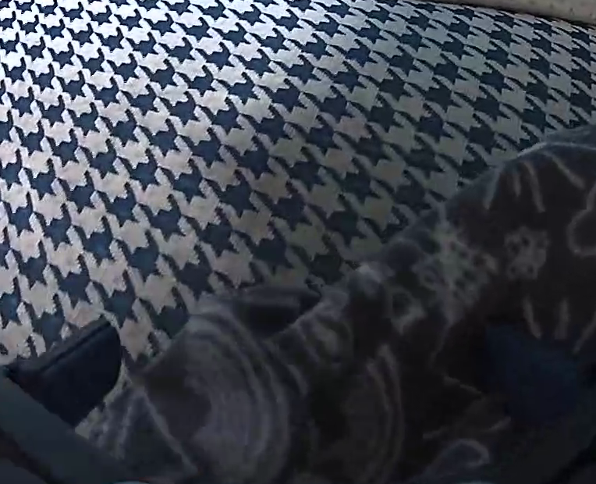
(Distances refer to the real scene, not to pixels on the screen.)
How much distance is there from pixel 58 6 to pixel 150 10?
7.7cm

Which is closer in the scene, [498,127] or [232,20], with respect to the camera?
[498,127]

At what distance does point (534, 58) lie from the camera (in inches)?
11.77

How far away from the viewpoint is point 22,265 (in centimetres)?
24.2

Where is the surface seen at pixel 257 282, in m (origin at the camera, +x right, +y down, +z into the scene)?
(-0.016, 0.016, 0.234)

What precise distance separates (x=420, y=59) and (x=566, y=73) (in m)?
0.085

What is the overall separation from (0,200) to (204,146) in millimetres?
109

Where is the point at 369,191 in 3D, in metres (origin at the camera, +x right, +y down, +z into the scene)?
(0.032, -0.022, 0.256)

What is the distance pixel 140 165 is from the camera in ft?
0.899

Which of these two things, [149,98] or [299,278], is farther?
[149,98]

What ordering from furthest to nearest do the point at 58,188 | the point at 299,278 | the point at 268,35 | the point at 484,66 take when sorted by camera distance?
the point at 268,35 → the point at 484,66 → the point at 58,188 → the point at 299,278

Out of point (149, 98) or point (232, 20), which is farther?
point (232, 20)

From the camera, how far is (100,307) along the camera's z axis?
23.0 centimetres

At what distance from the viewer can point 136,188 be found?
266mm

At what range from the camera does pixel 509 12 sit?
0.336 meters

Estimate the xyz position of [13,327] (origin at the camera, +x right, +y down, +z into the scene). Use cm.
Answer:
(-11.9, 3.8, 22.2)

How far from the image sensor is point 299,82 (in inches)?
11.81

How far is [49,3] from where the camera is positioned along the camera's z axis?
14.53 inches

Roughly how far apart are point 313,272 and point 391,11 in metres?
0.190

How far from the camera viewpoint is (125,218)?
256 millimetres

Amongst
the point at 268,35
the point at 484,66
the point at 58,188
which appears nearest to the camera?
the point at 58,188

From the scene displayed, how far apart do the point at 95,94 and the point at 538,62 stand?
252mm

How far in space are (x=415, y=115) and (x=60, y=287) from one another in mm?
186
